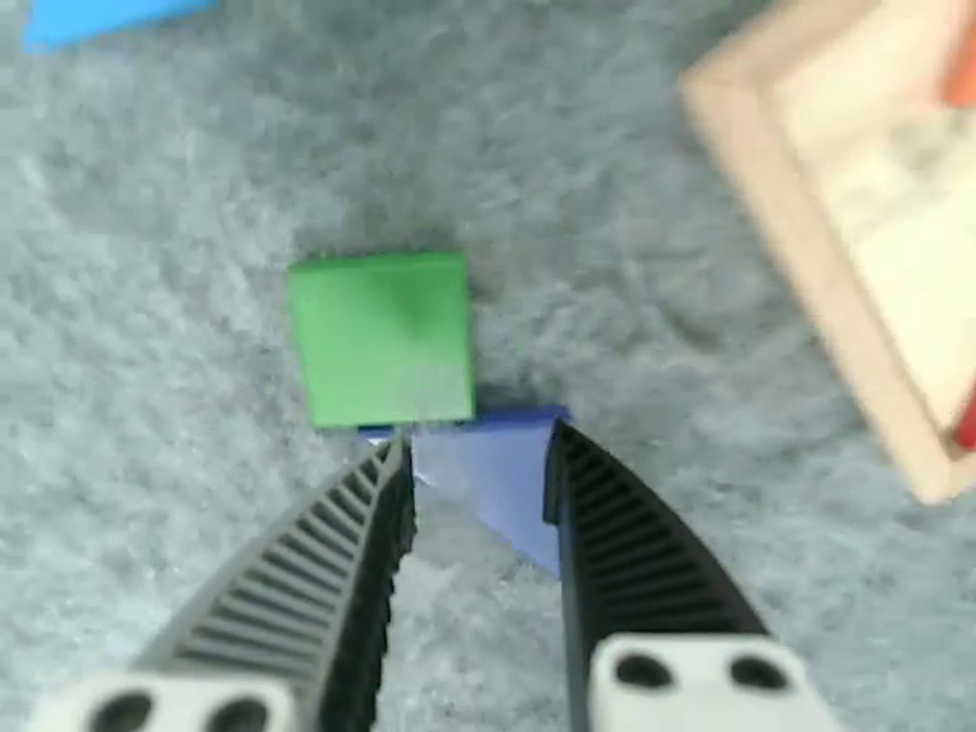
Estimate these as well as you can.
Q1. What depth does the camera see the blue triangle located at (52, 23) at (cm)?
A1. 10.7 cm

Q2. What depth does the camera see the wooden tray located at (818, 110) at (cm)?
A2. 13.2 cm

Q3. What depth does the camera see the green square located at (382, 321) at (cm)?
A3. 14.2 cm

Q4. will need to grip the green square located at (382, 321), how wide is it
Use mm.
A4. 36 mm

